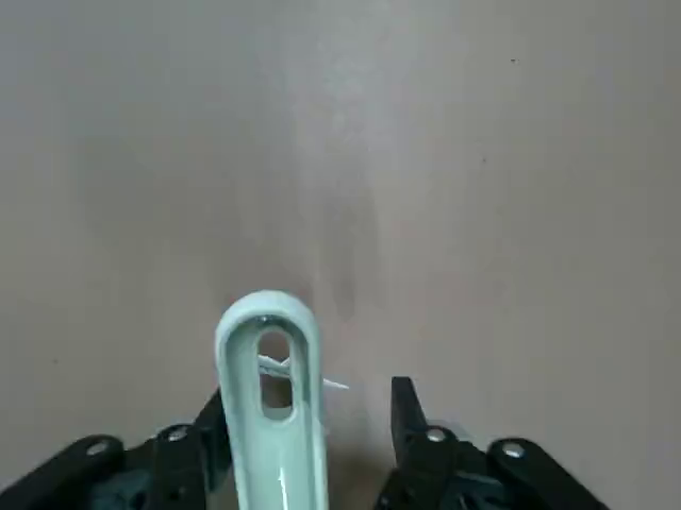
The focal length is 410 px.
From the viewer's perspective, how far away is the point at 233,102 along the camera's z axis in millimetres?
209

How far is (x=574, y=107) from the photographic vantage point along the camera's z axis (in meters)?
0.226

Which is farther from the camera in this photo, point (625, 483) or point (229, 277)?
point (625, 483)

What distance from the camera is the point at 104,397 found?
206 mm

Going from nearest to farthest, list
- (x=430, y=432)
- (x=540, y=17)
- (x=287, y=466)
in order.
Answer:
1. (x=430, y=432)
2. (x=287, y=466)
3. (x=540, y=17)

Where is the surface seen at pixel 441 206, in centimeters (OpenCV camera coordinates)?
(5.3, -2.9, 22.0)

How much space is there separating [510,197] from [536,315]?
67mm

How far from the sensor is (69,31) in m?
0.201

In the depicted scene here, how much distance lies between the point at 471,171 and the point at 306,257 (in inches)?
3.92

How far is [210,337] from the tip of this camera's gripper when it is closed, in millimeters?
81

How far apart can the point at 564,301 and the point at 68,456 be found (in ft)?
0.755

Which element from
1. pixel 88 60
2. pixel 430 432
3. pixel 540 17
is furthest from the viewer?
pixel 540 17

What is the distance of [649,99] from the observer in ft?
0.753

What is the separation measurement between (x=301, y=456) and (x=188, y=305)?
103 millimetres

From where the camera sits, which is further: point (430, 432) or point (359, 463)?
point (359, 463)

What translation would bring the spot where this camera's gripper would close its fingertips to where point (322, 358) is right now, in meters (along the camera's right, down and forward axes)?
(-0.002, 0.001, 0.060)

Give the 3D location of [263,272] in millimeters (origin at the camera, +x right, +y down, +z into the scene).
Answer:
(-41, 6, 212)

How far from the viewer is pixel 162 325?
0.683ft

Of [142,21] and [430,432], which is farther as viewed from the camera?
[142,21]

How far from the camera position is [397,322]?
0.219 m

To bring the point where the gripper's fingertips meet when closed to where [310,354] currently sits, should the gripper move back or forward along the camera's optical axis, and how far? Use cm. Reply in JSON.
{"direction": "back", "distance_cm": 3.0}

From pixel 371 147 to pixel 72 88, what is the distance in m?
0.151

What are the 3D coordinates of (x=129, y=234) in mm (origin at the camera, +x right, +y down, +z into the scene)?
(-107, -13, 206)

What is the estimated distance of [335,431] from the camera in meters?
0.217

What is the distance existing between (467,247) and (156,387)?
0.177 meters

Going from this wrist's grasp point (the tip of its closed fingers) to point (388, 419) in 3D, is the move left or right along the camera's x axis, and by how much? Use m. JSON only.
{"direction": "right", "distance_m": 0.033}

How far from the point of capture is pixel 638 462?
234 millimetres
